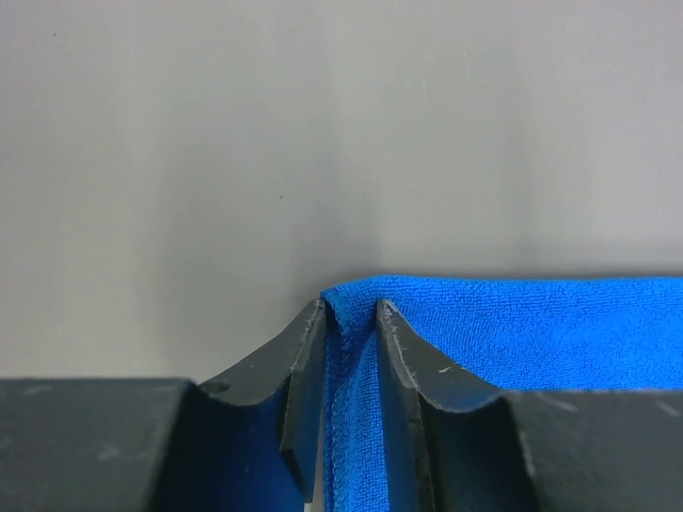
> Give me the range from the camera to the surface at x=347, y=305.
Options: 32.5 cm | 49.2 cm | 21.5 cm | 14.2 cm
14.2 cm
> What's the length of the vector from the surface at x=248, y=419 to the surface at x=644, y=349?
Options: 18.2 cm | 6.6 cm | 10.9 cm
18.2 cm
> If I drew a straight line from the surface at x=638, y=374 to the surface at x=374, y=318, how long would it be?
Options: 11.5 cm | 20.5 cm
11.5 cm
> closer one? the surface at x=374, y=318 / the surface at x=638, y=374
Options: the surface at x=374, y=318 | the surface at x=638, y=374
the surface at x=374, y=318
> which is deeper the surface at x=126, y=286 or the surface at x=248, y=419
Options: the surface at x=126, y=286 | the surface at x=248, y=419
the surface at x=126, y=286
